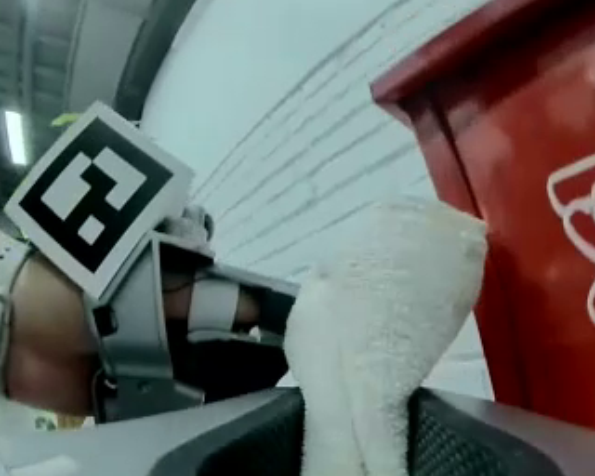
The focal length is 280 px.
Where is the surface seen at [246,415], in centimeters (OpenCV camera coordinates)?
(-1.6, 5.0, 7.3)

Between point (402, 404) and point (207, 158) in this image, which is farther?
point (207, 158)

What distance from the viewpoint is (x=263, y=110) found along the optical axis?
0.73 meters

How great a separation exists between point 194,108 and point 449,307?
53.54 inches

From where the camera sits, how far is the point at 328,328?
0.09m

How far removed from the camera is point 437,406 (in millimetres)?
70

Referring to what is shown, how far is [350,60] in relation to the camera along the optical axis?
19.87 inches

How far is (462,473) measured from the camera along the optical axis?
5.1 cm

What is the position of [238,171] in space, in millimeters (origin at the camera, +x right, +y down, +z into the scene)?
(-164, -182, 793)

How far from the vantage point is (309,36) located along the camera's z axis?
2.020 feet

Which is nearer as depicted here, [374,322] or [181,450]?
[181,450]

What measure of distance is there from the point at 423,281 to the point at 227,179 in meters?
0.82

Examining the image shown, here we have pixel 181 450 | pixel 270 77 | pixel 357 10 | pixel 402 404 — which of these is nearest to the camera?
pixel 181 450

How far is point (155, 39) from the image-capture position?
6.135 feet

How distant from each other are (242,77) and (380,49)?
1.793 feet

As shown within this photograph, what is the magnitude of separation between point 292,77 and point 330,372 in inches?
27.75

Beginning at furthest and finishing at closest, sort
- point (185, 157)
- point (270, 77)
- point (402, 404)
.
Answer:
point (185, 157)
point (270, 77)
point (402, 404)

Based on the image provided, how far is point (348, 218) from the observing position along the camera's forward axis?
18.10 inches

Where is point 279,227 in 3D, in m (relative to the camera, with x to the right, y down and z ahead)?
(-0.038, -0.022, 0.609)

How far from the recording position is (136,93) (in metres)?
2.29

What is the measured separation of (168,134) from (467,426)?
5.698ft

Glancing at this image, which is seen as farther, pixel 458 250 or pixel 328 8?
pixel 328 8

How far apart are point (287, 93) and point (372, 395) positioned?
699 mm
